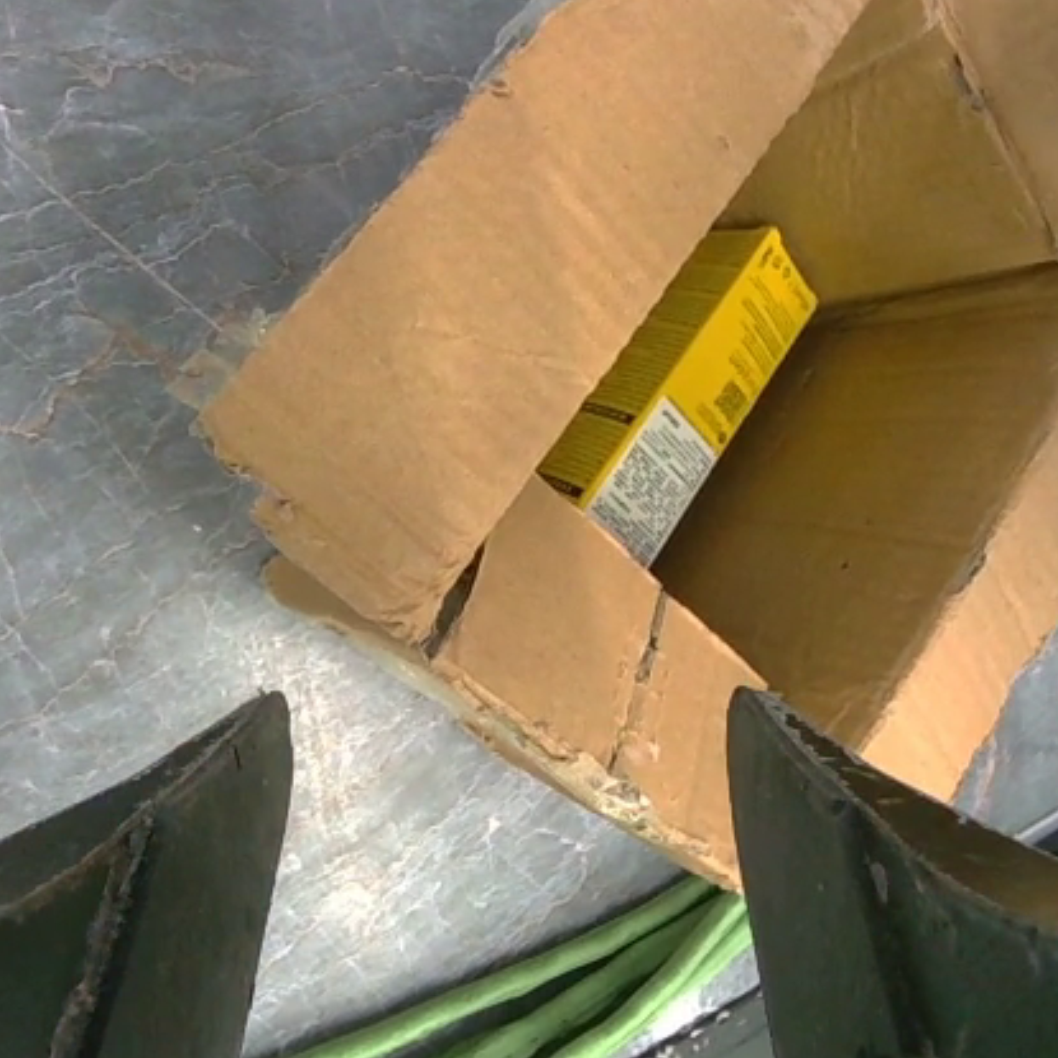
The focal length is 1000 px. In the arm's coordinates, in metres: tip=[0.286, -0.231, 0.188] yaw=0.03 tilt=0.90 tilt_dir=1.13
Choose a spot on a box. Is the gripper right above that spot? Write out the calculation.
Box: pixel (944, 141)
Spot straight below the gripper: (220, 610)
Gap right in the picture: about 0.162 m
Gap up in the picture: about 0.125 m
Picture right, in the arm's axes = (cos(yaw), sin(yaw)) = (cos(0.03), sin(0.03)) = (1.000, 0.030)
Picture up, in the arm's axes = (-sin(yaw), cos(yaw)) = (-0.030, 1.000)
Move = gap right * picture right + gap up * picture up = 0.162 * (1.000, 0.030) + 0.125 * (-0.030, 1.000) = (0.158, 0.130) m
New position = tip + move = (0.286, -0.231) + (0.158, 0.130) = (0.444, -0.101) m
Length of the move = sqrt(0.158^2 + 0.130^2) = 0.205 m
Lined up (within 0.02 m)? 0.205 >= 0.02, so no
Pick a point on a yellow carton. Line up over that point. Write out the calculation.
Yellow carton: pixel (643, 442)
Spot straight below the gripper: (220, 610)
Gap right in the picture: about 0.124 m
Gap up in the picture: about 0.050 m
Picture right, in the arm's axes = (cos(yaw), sin(yaw)) = (cos(0.03), sin(0.03)) = (1.000, 0.030)
Picture up, in the arm's axes = (-sin(yaw), cos(yaw)) = (-0.030, 1.000)
Move = gap right * picture right + gap up * picture up = 0.124 * (1.000, 0.030) + 0.050 * (-0.030, 1.000) = (0.122, 0.054) m
New position = tip + move = (0.286, -0.231) + (0.122, 0.054) = (0.408, -0.177) m
Length of the move = sqrt(0.122^2 + 0.054^2) = 0.133 m
Already lined up (within 0.02 m)? 0.133 >= 0.02, so no
